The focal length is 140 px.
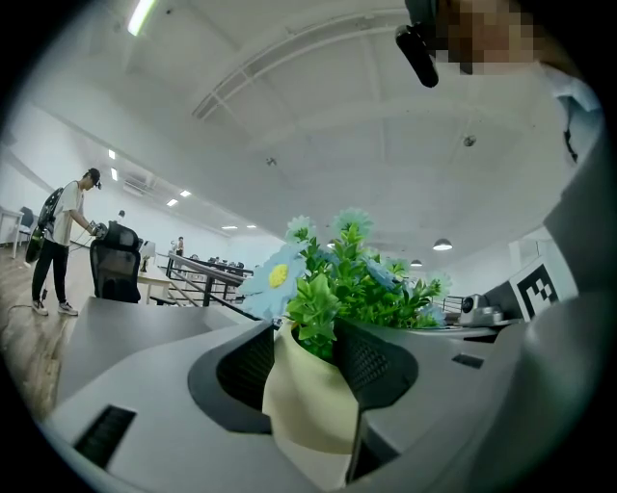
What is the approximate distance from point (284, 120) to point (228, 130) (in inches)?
48.96

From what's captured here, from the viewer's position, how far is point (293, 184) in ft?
13.286

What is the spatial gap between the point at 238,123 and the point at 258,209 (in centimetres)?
200.9

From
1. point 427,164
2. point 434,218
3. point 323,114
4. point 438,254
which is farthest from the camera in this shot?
point 438,254

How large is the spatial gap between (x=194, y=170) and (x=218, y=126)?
1.057 meters

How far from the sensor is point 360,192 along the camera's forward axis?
3838mm

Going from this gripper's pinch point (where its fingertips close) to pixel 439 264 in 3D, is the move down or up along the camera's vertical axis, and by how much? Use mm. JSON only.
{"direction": "down", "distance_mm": 740}

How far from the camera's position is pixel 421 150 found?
2115mm

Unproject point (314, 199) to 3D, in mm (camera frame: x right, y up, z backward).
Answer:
(198, 1529, -4606)

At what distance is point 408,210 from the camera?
155.49 inches

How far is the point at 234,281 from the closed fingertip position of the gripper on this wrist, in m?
1.082

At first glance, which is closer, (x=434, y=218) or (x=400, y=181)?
(x=400, y=181)

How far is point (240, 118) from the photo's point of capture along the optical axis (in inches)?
81.46

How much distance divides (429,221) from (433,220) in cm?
15.4

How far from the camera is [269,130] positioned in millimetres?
2351

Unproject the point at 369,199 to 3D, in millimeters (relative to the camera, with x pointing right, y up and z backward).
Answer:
(1815, 1399, -4042)

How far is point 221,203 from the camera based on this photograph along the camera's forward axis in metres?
2.733

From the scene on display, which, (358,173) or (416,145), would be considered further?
(358,173)

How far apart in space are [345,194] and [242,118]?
3.216 metres

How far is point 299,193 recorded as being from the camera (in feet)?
14.535

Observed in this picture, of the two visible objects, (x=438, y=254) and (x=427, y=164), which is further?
(x=438, y=254)

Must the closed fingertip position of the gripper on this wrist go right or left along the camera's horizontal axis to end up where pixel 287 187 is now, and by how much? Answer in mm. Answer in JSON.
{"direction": "left", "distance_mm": 638}

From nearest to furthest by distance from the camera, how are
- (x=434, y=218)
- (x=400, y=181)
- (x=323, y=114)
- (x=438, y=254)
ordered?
(x=323, y=114) < (x=400, y=181) < (x=434, y=218) < (x=438, y=254)

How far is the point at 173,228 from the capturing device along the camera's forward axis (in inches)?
194.93

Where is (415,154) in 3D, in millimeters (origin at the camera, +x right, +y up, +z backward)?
(2157, 1859, -2249)

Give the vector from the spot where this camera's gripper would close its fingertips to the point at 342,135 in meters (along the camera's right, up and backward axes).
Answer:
(0.628, 2.143, -2.191)

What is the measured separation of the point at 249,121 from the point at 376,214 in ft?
14.408
